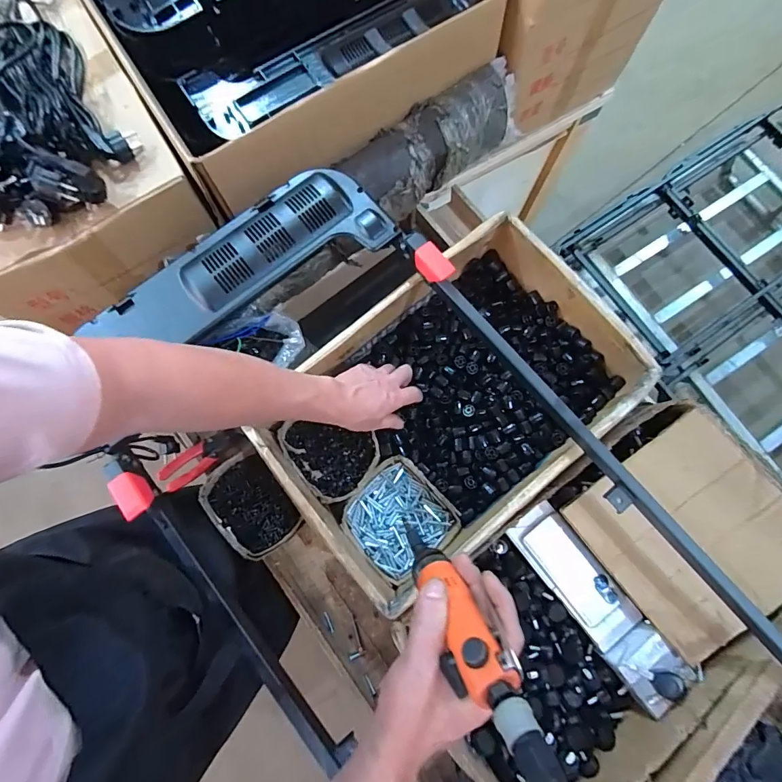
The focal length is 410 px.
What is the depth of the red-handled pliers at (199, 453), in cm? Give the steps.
Edge pixels: (160, 482), (241, 433)
True span across the line of sight ≈ 17.3 cm
Span in the image = √((241 − 160)² + (482 − 433)²) = 95 px
Depth = focal length × true span / span in the image = 410 × 17.3 / 95 = 74.7 cm
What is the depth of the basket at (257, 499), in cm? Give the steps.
Edge pixels: (219, 466), (279, 546)
True span across the line of sight ≈ 17.2 cm
Span in the image = √((279 − 219)² + (546 − 466)²) = 100 px
Depth = focal length × true span / span in the image = 410 × 17.2 / 100 = 70.5 cm
